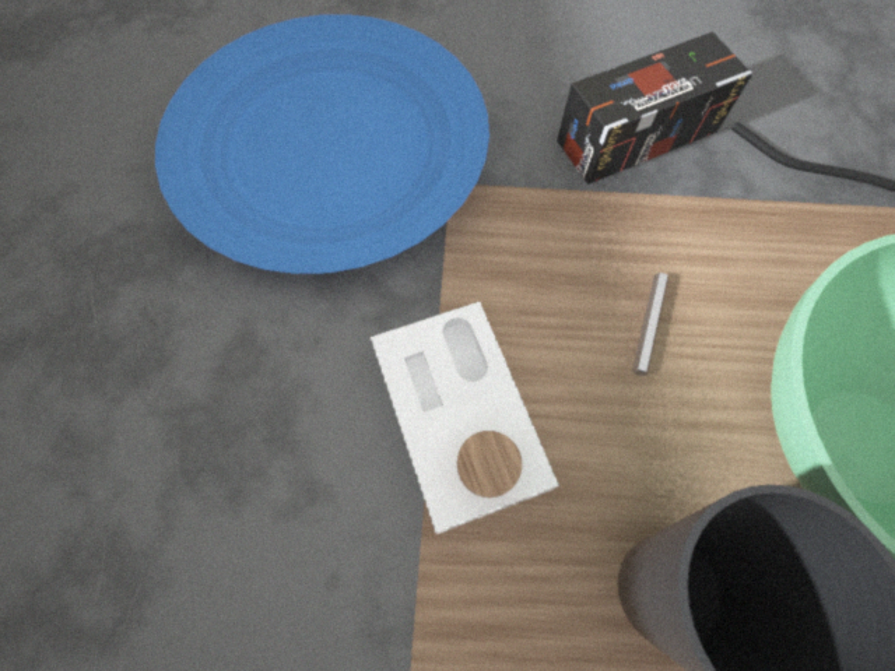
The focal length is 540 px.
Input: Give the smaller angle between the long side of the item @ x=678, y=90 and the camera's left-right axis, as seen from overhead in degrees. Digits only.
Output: 25
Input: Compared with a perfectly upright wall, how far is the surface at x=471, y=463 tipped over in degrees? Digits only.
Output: 90
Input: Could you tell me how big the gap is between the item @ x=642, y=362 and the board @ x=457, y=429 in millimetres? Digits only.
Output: 73
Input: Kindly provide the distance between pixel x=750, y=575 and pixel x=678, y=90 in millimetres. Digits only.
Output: 290
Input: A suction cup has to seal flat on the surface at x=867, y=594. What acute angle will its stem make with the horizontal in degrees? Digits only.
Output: 6
